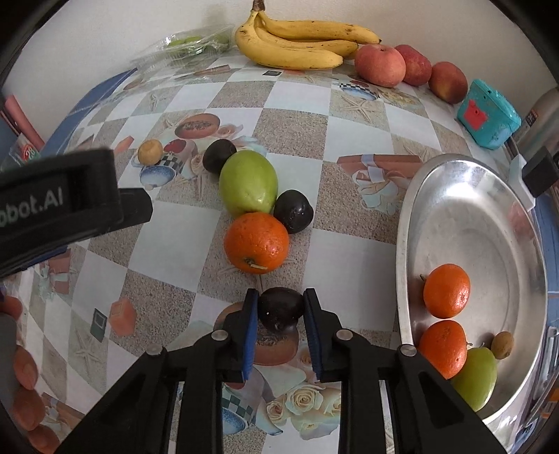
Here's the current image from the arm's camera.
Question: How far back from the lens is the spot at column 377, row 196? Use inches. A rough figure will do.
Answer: roughly 6 inches

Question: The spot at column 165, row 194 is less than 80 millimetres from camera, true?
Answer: no

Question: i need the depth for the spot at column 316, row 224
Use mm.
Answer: roughly 149 millimetres

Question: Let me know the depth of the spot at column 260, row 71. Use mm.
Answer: roughly 230 millimetres

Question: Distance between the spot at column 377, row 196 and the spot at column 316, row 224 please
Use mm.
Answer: roughly 58 millimetres

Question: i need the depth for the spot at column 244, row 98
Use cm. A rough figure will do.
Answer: roughly 20 centimetres

